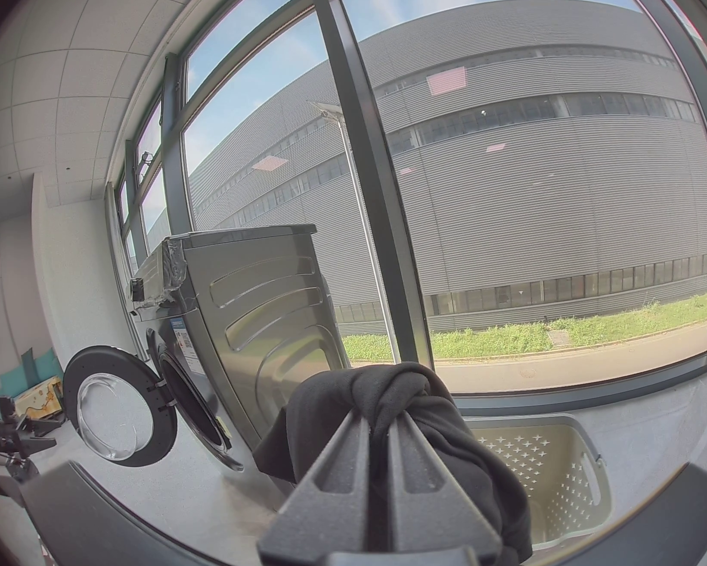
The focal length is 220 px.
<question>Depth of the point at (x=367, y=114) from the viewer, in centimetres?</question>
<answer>It's roughly 59.7 centimetres from the lens.</answer>
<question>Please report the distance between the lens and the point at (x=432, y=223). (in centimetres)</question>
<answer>It's about 66.9 centimetres away.</answer>
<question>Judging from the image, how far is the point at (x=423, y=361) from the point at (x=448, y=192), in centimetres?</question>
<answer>They're about 56.8 centimetres apart.</answer>
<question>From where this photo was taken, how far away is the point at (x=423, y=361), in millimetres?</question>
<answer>It's roughly 740 millimetres from the lens.</answer>
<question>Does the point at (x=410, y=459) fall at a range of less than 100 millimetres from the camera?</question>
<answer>yes</answer>
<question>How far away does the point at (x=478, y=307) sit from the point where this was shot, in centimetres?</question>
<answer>Its depth is about 67.5 centimetres.</answer>
